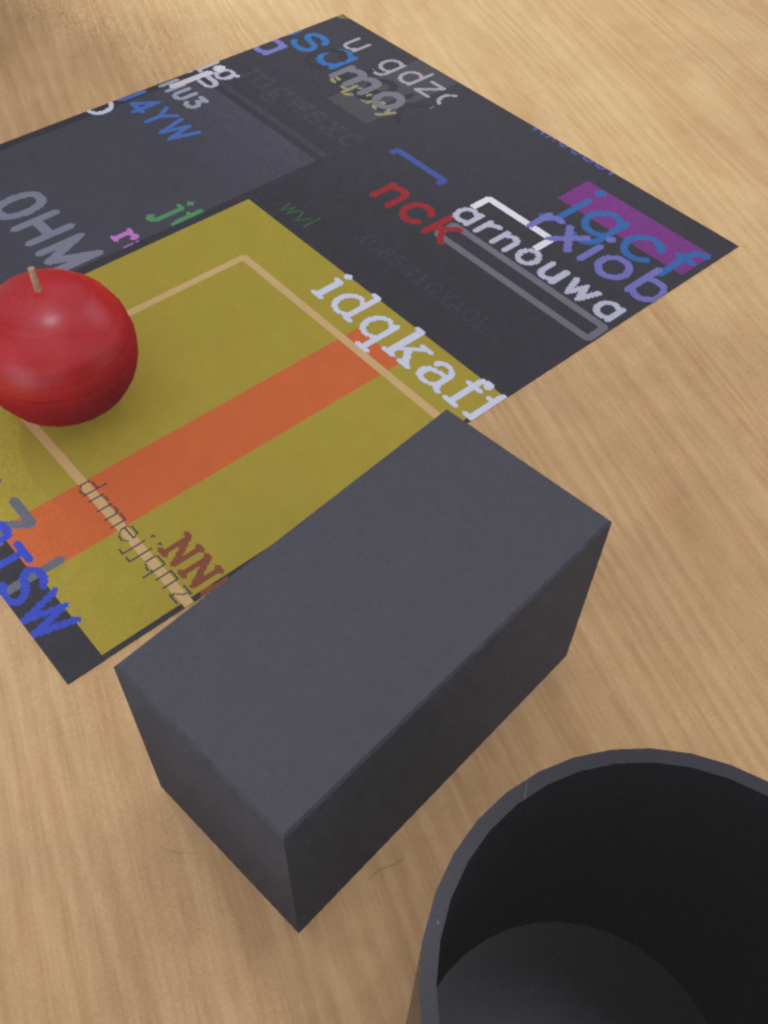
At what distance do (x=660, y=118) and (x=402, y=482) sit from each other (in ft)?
1.244

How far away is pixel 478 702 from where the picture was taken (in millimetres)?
282

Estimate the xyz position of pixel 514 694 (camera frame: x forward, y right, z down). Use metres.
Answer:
(0.312, 0.042, 0.058)

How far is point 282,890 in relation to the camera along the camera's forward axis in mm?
258

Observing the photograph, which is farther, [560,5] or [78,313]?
[560,5]

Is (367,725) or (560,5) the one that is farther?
(560,5)

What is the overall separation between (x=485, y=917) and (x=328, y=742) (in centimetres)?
6.6

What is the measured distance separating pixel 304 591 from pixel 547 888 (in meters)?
0.100

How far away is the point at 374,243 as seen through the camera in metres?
0.478

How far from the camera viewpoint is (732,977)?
243 mm

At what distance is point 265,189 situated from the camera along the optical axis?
1.654 feet

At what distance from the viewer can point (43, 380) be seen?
0.359m

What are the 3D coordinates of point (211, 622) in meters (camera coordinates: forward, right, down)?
(0.254, -0.045, 0.029)

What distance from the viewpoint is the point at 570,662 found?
33.8cm

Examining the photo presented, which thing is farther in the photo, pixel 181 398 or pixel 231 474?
pixel 181 398

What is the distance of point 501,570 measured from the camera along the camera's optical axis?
0.266m

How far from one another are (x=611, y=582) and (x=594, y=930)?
125 millimetres

